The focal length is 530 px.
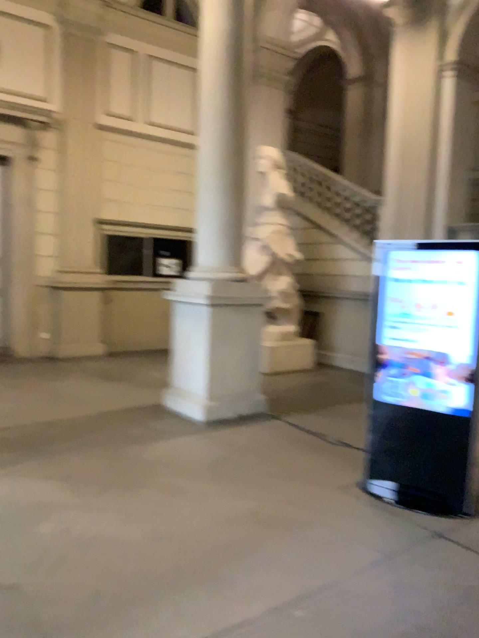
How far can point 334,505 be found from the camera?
3584 mm

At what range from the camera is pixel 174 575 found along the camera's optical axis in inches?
107

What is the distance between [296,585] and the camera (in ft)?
8.79

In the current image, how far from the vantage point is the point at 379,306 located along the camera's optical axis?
391 centimetres

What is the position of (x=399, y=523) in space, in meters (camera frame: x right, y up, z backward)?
(1.00, -1.31, -3.38)

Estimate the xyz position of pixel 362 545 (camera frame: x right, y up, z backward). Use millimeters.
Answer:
(699, -1319, -3080)

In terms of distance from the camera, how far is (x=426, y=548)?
122 inches

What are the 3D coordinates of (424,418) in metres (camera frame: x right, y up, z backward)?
(1.27, -0.70, -3.70)

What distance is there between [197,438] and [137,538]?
6.13 ft

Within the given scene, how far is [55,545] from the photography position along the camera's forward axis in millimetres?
2951

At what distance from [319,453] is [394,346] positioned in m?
1.29

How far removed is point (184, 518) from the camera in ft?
10.9

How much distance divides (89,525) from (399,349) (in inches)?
93.0

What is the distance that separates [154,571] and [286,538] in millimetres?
810

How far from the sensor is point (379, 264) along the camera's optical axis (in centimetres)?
388

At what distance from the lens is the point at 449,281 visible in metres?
3.62
